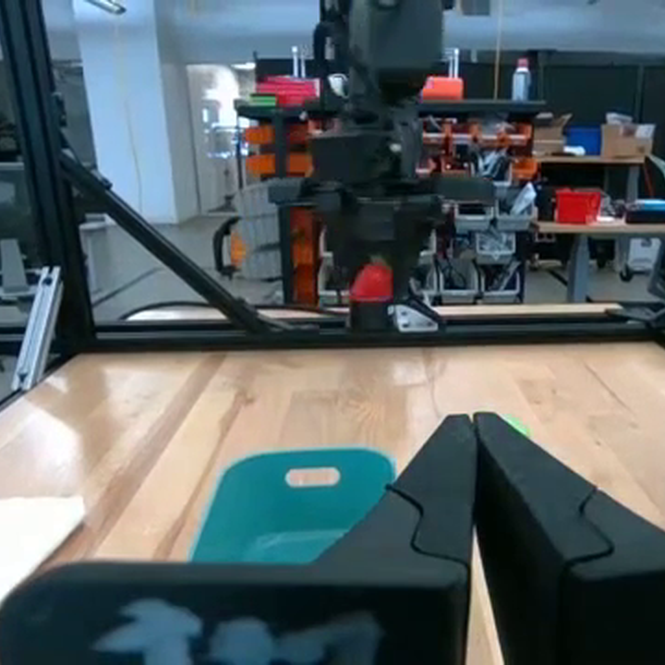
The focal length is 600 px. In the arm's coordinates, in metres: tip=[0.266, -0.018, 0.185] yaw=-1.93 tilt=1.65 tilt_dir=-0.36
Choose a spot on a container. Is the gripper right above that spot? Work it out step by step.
Container: pixel (300, 495)
Spot straight below the gripper: below the image
Error right in the image ≈ -0.083 m
Error up in the image ≈ 0.237 m
Image right, in the arm's axes = (cos(yaw), sin(yaw)) = (cos(-1.93), sin(-1.93)) = (-0.352, -0.936)
Image up, in the arm's axes = (-sin(yaw), cos(yaw)) = (0.936, -0.352)
Move = error right * image right + error up * image up = -0.083 * (-0.352, -0.936) + 0.237 * (0.936, -0.352) = (0.251, -0.006) m
New position = tip + move = (0.266, -0.018) + (0.251, -0.006) = (0.517, -0.024) m
Distance to move = sqrt(0.251^2 + (-0.006)^2) = 0.251 m
Lined up (within 0.02 m)? 0.251 >= 0.02, so no
